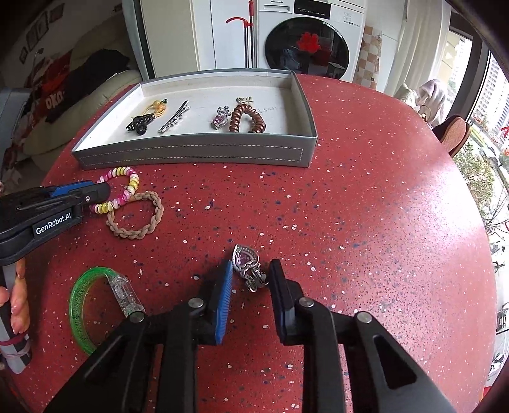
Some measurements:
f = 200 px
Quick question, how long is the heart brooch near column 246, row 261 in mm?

34

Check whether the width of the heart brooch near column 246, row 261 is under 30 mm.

Yes.

